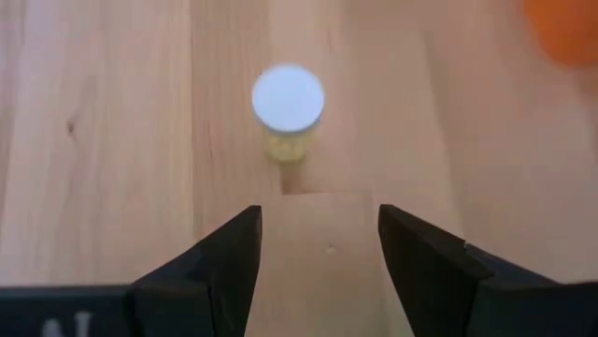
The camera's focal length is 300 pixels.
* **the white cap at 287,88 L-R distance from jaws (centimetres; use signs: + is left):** 1.5
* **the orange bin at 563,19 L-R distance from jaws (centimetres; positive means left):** -14.0
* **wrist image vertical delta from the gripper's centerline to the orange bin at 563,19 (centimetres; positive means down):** -7.5
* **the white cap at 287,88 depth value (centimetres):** 11.5
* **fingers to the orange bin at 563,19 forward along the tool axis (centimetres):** 9.4
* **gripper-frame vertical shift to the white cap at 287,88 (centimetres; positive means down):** -4.4
